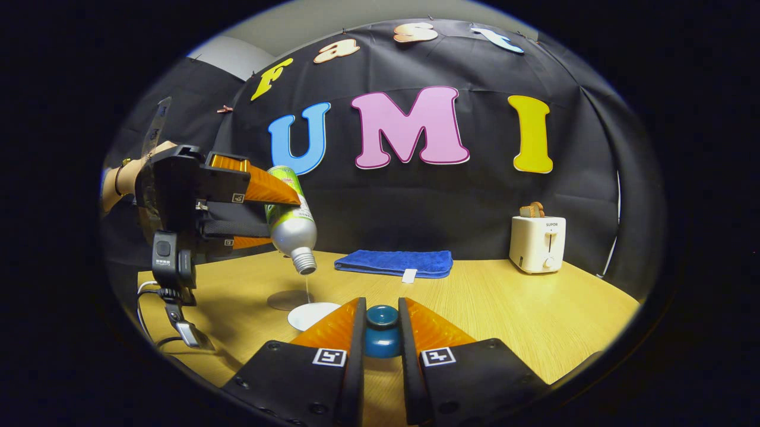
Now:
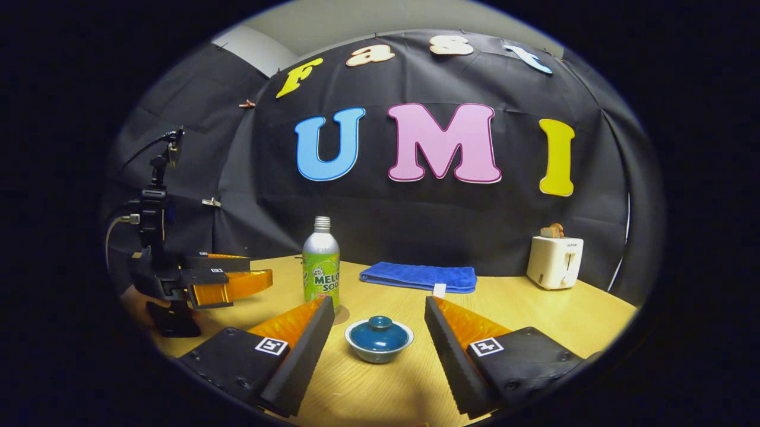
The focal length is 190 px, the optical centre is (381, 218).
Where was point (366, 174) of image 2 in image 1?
[334, 165]
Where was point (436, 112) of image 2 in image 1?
[399, 98]
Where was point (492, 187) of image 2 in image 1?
[461, 168]
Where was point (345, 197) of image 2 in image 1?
[316, 189]
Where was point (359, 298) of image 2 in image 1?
[328, 286]
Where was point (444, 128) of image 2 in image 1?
[407, 113]
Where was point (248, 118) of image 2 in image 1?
[226, 122]
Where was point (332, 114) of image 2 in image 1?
[300, 111]
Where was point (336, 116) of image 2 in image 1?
[304, 112]
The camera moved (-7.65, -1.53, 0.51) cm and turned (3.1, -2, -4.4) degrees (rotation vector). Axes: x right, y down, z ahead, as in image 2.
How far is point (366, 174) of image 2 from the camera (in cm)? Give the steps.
Match in image 1: (334, 165)
Lens distortion: too large to triangulate
Estimated depth ~ 67.4 cm
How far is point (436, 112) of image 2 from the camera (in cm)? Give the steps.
Match in image 1: (399, 98)
Lens distortion: too large to triangulate
Estimated depth ~ 54.1 cm
